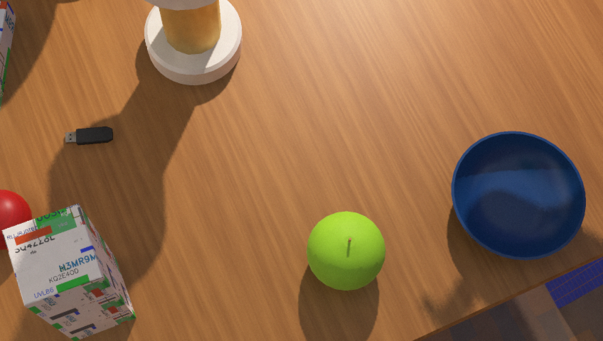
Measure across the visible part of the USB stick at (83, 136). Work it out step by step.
True span ≈ 5.1 cm
Edges: (66, 138), (112, 134)
Span in pixels = √((112 − 66)² + (138 − 134)²) = 46 px
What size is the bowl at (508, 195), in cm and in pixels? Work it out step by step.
True span ≈ 14.2 cm
Edges: (451, 195), (585, 195)
Span in pixels = 585 − 451 = 134 px
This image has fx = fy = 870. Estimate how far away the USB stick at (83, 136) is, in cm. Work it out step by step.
Distance from the camera = focal length × true span ÷ span in pixels = 870 × 5.1 ÷ 46 = 96.5 cm
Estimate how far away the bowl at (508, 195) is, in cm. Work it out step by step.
Distance from the camera = focal length × true span ÷ span in pixels = 870 × 14.2 ÷ 134 = 92.2 cm
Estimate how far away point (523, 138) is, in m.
0.944
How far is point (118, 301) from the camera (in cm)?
80.1
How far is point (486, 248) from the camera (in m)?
0.895
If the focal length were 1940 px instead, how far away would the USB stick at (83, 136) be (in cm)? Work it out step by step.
Distance from the camera = focal length × true span ÷ span in pixels = 1940 × 5.1 ÷ 46 = 215.1 cm
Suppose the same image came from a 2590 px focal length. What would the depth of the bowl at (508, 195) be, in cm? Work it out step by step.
Distance from the camera = focal length × true span ÷ span in pixels = 2590 × 14.2 ÷ 134 = 274.5 cm
